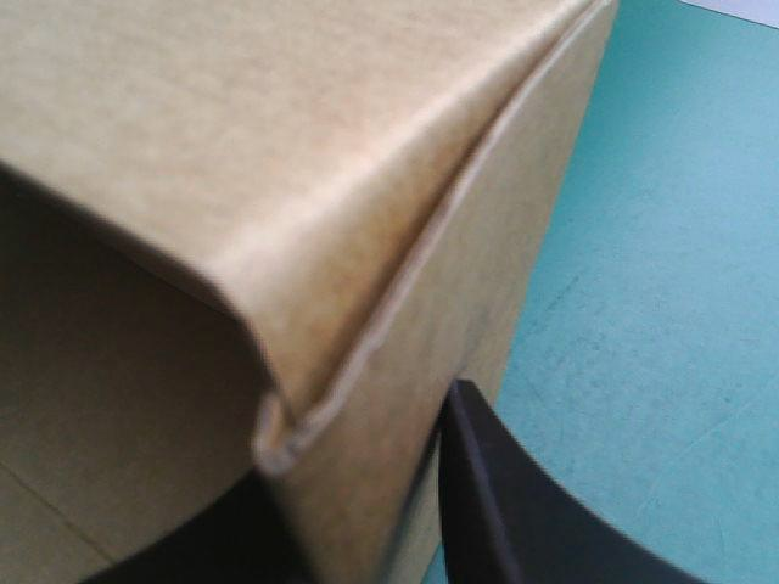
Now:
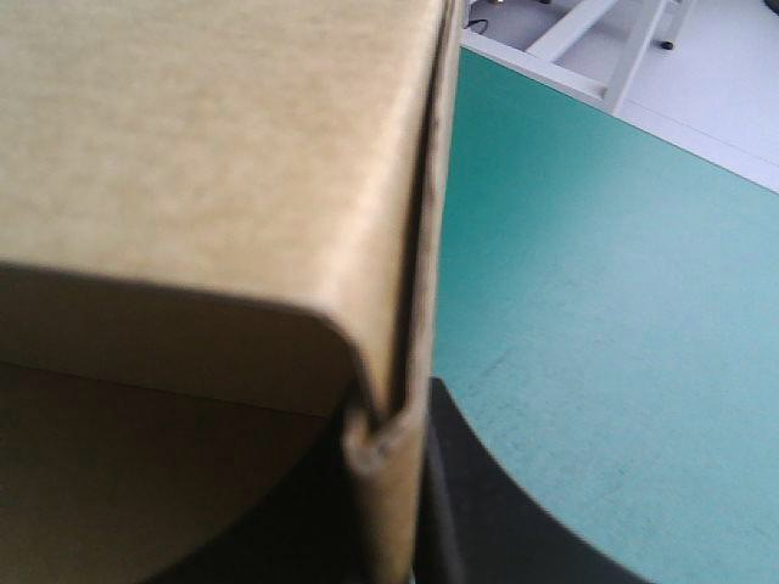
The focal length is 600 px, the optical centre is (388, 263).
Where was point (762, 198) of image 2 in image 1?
out of view
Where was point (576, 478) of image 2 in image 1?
[671, 413]
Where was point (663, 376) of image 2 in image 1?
[770, 285]
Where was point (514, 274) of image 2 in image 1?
[577, 191]
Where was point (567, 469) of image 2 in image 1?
[660, 403]
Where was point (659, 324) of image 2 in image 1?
[759, 225]
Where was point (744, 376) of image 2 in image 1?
out of view
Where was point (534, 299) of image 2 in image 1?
[604, 217]
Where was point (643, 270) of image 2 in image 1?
[733, 166]
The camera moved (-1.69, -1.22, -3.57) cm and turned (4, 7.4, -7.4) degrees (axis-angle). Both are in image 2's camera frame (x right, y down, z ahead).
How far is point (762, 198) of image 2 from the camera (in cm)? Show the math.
In image 1: out of view, so can't triangulate
Depth: about 48.5 cm
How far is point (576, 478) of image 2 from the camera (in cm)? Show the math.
In image 1: (671, 413)
Lens distortion: small
With the camera's turn undone = (671, 413) rotated by (-4, -7.4, 7.4) degrees = (563, 479)
Parallax in x = 563 - 576 = -13 px
Pixels from centre = 563 - 388 = 175 px
Depth = (focal length * move right - pixels from centre * move ahead) / parallax = (600 * (-1.69) - 175 * (-3.57)) / (-13) = (-1014 - (-624.75)) / (-13) = -389.25 / (-13) = 29.9 cm
